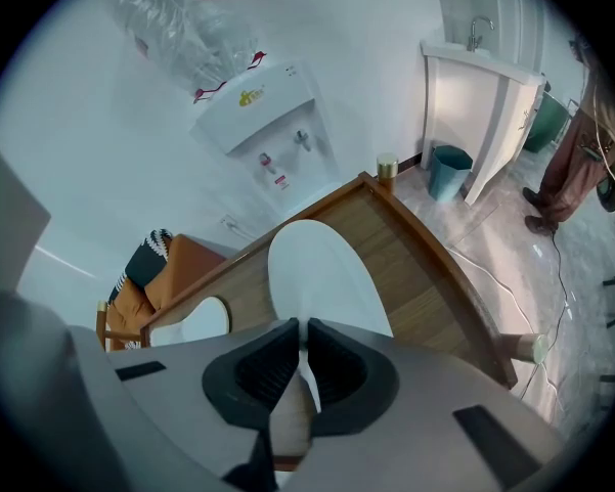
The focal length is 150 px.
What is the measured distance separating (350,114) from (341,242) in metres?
0.707

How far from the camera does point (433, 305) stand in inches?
4.59

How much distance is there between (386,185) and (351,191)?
4.5 centimetres

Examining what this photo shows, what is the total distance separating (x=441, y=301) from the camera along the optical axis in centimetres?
11.5

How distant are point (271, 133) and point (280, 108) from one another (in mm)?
59

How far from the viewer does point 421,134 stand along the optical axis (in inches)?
28.10

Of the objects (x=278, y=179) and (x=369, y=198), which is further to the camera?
(x=278, y=179)

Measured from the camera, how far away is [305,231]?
16.8cm

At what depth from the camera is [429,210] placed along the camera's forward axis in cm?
79.6

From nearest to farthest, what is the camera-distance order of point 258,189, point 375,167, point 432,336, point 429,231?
point 432,336, point 429,231, point 258,189, point 375,167

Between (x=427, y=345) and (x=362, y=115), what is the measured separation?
834 millimetres

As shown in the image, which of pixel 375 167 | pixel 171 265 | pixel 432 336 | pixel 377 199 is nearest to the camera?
pixel 432 336

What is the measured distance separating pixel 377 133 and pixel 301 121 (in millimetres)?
583

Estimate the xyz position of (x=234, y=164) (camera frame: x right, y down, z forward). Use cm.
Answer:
(-17.4, -19.7, 32.2)

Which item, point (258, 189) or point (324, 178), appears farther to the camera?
point (324, 178)

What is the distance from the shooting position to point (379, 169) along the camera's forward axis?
15.6 cm

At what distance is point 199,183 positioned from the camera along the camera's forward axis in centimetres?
56.3

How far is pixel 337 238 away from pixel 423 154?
1.192 meters

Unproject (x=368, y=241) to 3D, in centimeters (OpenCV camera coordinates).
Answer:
(6.8, -0.4, 16.5)

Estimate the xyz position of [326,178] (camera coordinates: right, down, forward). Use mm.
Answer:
(65, -225, 486)

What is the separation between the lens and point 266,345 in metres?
0.070

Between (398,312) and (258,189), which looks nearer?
(398,312)

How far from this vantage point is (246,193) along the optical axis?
70.1 centimetres
